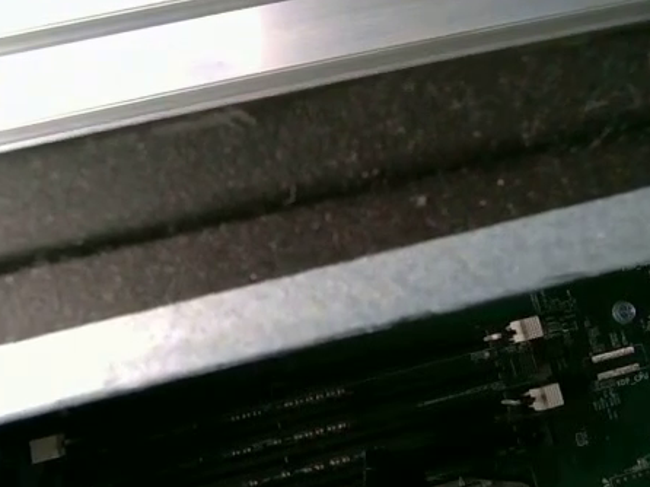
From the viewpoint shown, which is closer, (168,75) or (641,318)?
(641,318)

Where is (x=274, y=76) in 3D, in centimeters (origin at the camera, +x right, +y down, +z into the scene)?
(-1.9, -6.5, 22.7)

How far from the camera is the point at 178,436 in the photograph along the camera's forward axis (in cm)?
17.9

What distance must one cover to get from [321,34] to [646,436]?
18.7 cm

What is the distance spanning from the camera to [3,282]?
0.135 ft

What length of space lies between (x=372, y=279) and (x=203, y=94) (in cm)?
20.1

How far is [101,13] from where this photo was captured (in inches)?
9.18

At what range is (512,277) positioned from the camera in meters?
0.041

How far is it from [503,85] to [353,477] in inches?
6.21

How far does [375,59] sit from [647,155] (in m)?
0.196

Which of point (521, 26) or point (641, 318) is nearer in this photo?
point (641, 318)

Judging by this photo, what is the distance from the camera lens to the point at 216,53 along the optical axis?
0.752 feet

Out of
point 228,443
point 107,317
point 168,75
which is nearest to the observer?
point 107,317

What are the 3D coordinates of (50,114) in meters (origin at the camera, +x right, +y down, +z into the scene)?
(-0.105, -0.049, 0.224)

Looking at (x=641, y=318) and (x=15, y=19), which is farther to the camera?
(x=15, y=19)

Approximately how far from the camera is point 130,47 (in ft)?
0.755

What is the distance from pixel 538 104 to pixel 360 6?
0.209 meters

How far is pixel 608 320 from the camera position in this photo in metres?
0.188

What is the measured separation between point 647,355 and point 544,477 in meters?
0.054

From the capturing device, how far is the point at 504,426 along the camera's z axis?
0.584 ft

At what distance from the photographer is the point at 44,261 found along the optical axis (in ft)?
0.134

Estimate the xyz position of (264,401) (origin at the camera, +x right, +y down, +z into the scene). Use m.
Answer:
(-0.019, 0.049, 0.181)

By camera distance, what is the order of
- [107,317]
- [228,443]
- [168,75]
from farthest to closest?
[168,75] > [228,443] > [107,317]
